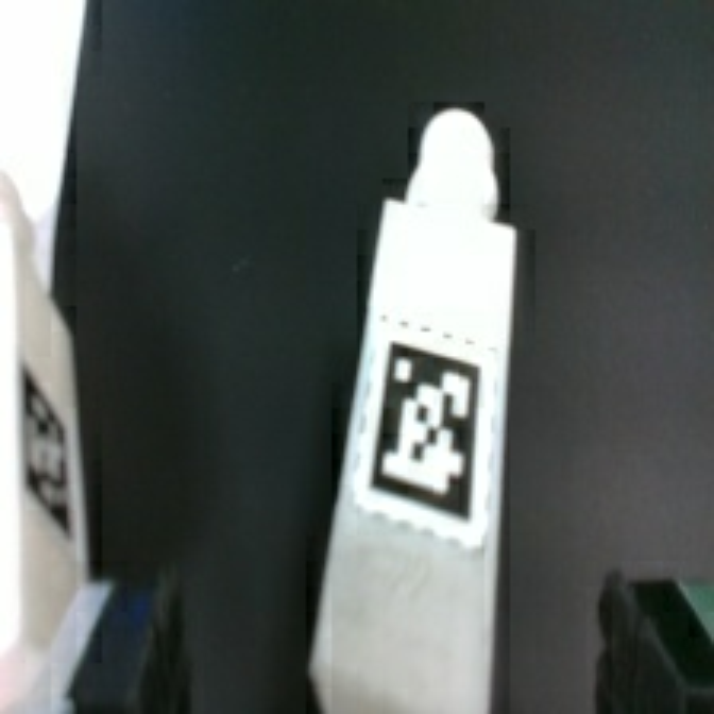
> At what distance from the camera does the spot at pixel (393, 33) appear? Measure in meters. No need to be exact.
0.18 m
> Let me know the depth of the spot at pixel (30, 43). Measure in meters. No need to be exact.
0.19 m
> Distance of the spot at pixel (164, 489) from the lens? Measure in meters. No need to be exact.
0.13 m
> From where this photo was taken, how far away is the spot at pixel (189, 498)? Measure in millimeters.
131 mm
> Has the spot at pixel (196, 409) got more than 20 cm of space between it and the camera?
nope
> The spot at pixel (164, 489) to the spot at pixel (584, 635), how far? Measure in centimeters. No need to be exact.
11 cm
